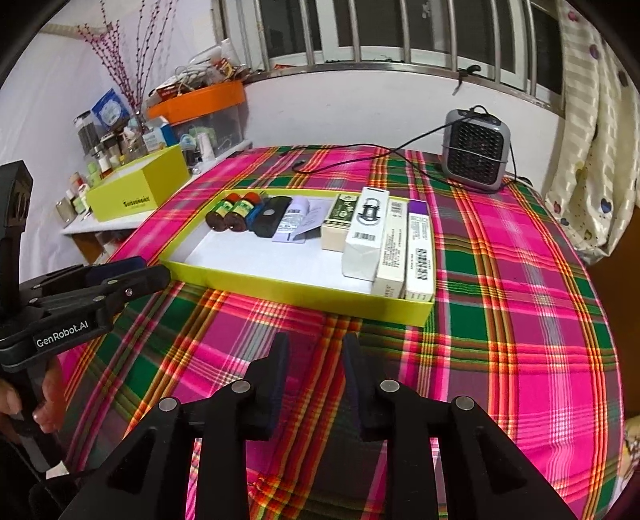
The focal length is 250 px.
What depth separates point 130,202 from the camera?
409mm

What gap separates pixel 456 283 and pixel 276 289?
6.70 inches

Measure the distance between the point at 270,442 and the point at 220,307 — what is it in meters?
0.14

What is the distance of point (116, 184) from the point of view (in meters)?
0.38

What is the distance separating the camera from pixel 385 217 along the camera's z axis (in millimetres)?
223

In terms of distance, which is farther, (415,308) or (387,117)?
(387,117)

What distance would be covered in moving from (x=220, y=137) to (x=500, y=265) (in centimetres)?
73.4

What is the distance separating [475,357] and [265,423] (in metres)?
0.17

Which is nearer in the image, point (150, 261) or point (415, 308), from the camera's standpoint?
point (415, 308)

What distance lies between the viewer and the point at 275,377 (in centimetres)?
8.7

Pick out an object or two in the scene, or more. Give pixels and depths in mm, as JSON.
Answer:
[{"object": "yellow-green tray", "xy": [280, 290], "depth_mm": 205}, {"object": "grey heater", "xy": [476, 150], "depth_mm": 304}, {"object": "black case", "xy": [270, 218], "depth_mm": 276}, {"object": "yellow box", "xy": [138, 186], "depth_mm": 382}]

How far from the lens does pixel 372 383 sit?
3.21 inches

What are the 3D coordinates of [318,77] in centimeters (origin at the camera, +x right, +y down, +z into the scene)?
(0.0, -57.7, 55.1)

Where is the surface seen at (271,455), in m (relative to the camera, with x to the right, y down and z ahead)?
(-0.032, 0.121, 0.132)

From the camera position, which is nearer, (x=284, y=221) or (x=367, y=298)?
(x=367, y=298)

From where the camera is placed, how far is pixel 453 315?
7.57 inches

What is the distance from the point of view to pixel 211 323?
0.21 m

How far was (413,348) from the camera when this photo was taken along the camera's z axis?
177 millimetres
